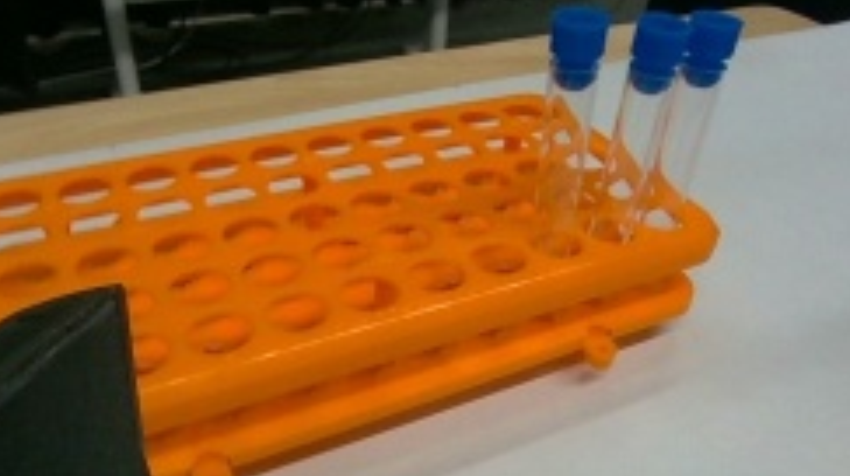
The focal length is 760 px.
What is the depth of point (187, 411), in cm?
19.9
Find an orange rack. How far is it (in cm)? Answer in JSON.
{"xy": [341, 278], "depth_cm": 23.2}
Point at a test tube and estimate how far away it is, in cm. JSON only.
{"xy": [578, 22], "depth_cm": 20.9}
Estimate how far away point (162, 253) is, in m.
0.243
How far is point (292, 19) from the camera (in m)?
2.195
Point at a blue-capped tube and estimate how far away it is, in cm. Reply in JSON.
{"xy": [711, 26], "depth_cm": 22.7}
